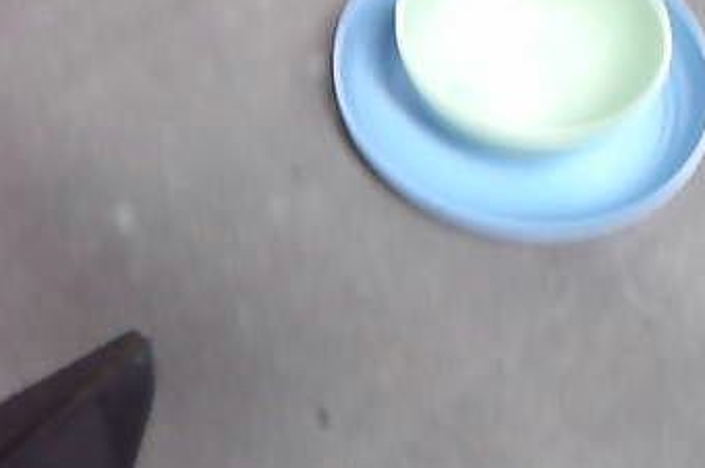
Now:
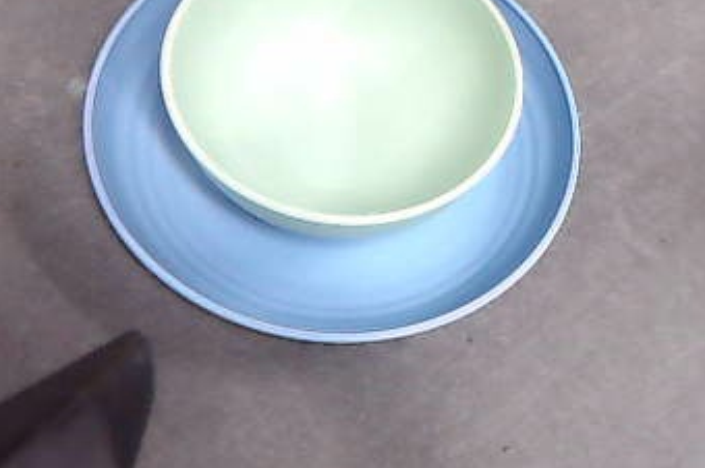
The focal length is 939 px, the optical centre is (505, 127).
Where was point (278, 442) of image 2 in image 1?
out of view
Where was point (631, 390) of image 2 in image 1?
[652, 447]
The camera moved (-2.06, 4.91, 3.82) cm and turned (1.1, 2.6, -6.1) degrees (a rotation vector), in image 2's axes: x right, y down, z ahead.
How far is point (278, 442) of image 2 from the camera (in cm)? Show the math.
Match in image 1: out of view, so can't triangulate
Depth ≈ 33.8 cm
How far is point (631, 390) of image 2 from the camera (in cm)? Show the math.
Match in image 1: (652, 447)
Lens distortion: small
With the camera's turn undone = (652, 447) rotated by (-1.1, -2.6, 6.1) degrees = (574, 477)
Parallax in y = 477 - 390 = 87 px
Pixels from centre = 477 - 127 = 350 px
Depth = (focal length * move down - pixels from centre * move ahead) / parallax = (939 * 4.91 - 350 * 3.82) / 87 = (4610.49 - 1337) / 87 = 3273.49 / 87 = 37.6 cm
